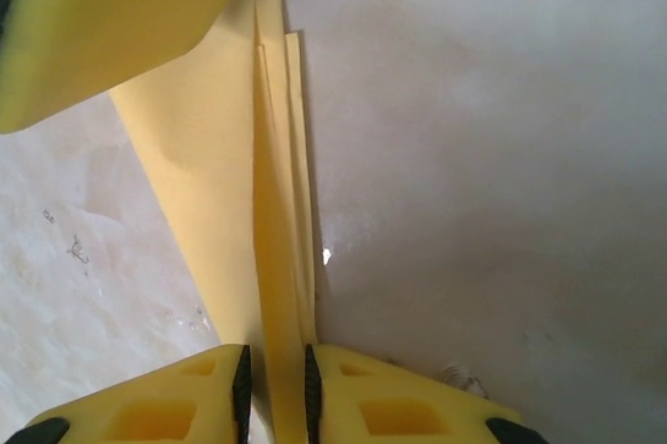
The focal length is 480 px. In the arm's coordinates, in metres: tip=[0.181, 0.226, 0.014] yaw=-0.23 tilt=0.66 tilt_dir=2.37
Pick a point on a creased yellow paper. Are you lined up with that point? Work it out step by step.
Creased yellow paper: pixel (214, 120)
Spot straight below the gripper: (284, 363)
Error right in the image ≈ -0.016 m
Error up in the image ≈ 0.049 m
Image right, in the arm's axes = (cos(yaw), sin(yaw)) = (cos(-0.23), sin(-0.23)) = (0.974, -0.228)
Image up, in the arm's axes = (-sin(yaw), cos(yaw)) = (0.228, 0.974)
Move = error right · image right + error up · image up = -0.016 · (0.974, -0.228) + 0.049 · (0.228, 0.974) = (-0.004, 0.051) m
Goal = tip + move = (0.181, 0.226) + (-0.004, 0.051) = (0.177, 0.277) m
Distance to move = √((-0.004)² + 0.051²) = 0.051 m
Lined up (within 0.02 m)? 0.051 ≥ 0.02, so no
